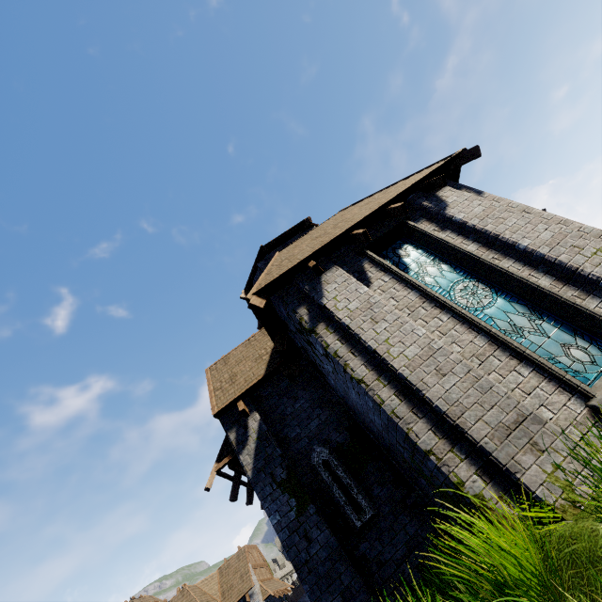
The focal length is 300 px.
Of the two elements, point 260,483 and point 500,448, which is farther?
point 260,483

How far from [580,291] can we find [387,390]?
159 inches

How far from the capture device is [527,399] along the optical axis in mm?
4621

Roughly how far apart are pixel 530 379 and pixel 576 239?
3268 millimetres

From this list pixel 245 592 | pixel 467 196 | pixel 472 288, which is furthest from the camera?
pixel 245 592

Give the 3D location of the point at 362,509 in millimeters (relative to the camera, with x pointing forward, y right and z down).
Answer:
(6633, 1358, 4591)

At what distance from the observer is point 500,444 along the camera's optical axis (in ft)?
13.7

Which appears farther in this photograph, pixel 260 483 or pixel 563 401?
pixel 260 483

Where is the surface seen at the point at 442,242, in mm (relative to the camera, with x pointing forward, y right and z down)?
(6953, 3270, -1358)

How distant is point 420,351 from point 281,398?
4.81 m

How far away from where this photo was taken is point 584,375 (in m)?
4.79

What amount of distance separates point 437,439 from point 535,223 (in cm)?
515

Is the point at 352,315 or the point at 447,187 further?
the point at 447,187

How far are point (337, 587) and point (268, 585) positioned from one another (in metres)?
27.9

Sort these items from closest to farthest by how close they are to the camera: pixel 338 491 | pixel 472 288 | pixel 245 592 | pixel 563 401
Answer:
pixel 563 401 < pixel 472 288 < pixel 338 491 < pixel 245 592

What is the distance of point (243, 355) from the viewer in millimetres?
11117

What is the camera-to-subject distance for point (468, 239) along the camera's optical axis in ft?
22.6

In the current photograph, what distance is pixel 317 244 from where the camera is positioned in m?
7.91

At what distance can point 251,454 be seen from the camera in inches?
307

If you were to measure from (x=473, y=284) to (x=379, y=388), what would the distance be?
3121mm

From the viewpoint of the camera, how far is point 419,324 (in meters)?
5.85

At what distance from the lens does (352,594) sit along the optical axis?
575 centimetres

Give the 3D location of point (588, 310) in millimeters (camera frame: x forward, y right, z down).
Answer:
(5145, 4911, 169)
